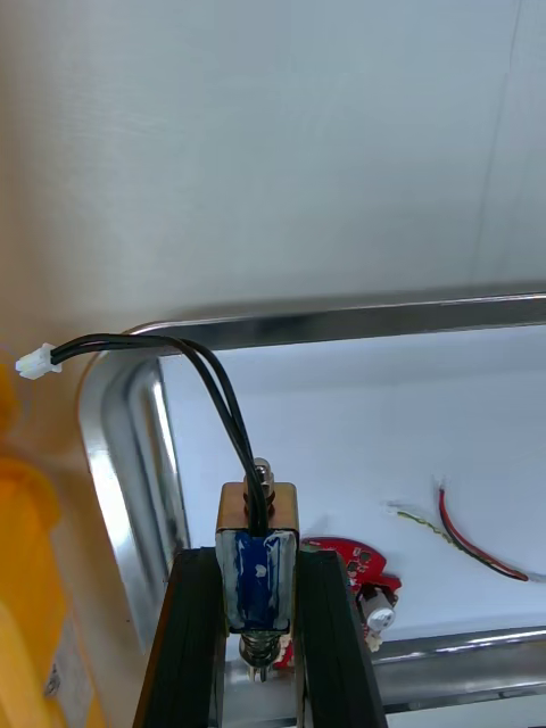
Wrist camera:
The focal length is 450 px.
**how far away is the metal tray at (342, 324) from the spot at (79, 221)
Use cm.**
Around 10.5 centimetres

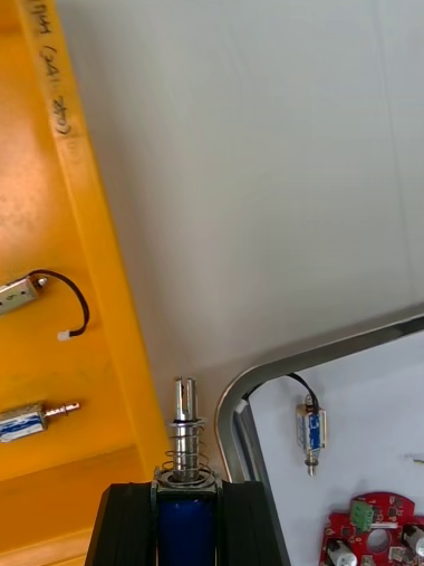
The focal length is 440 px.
**how far away is the metal tray at (237, 418) from the spot at (414, 521)
Use cm.**
Around 17.7 centimetres

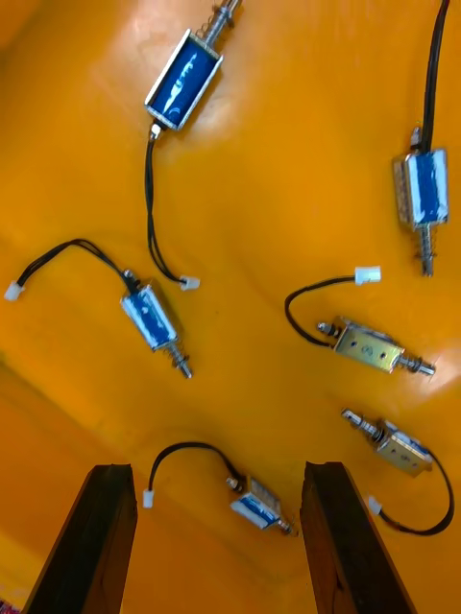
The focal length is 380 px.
**how far away is the yellow plastic bin at (279, 222) from the spot at (403, 577)
Use cm.**
Around 20.9 centimetres

